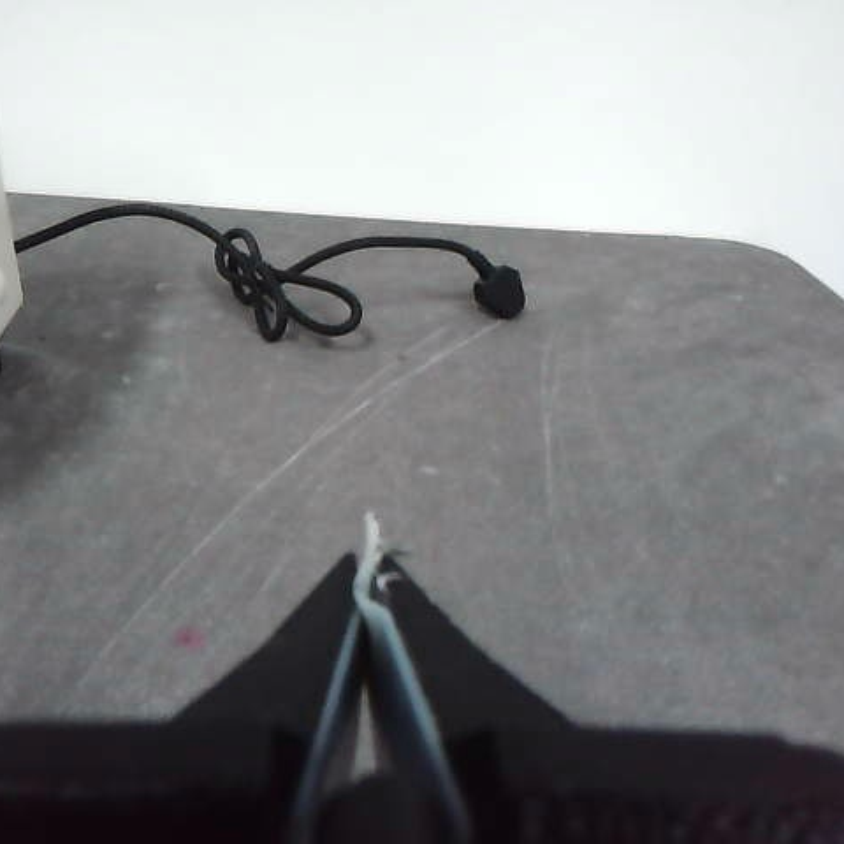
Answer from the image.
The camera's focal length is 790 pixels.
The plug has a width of 1.2 inches.
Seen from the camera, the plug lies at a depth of 21.6 inches.
